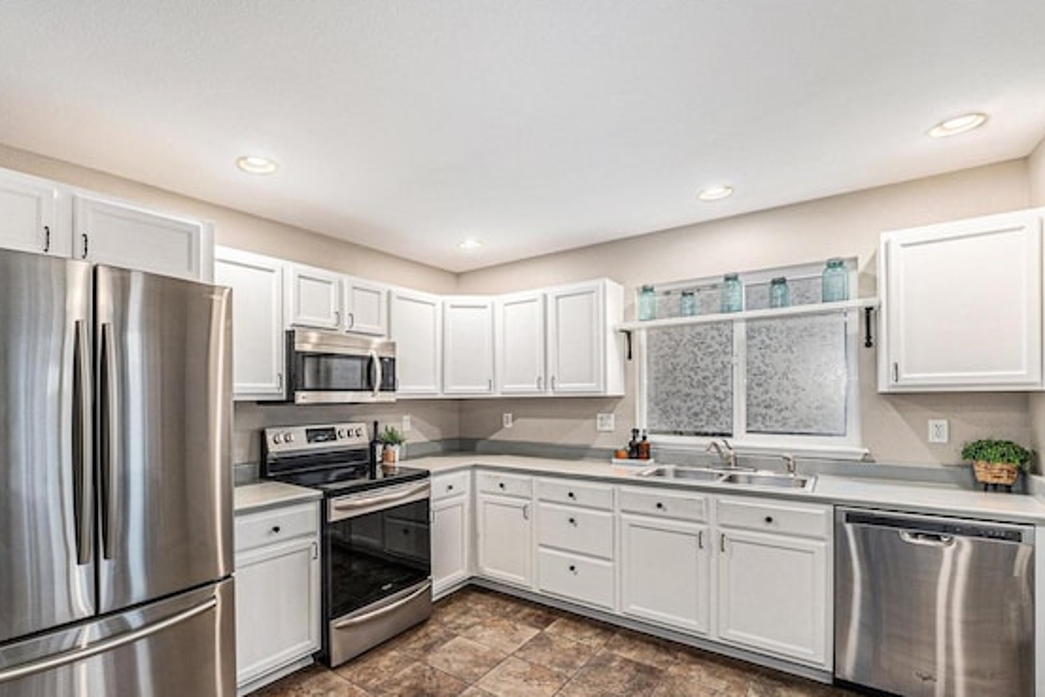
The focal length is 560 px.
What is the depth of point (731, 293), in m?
3.342
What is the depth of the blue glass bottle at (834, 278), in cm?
296.5
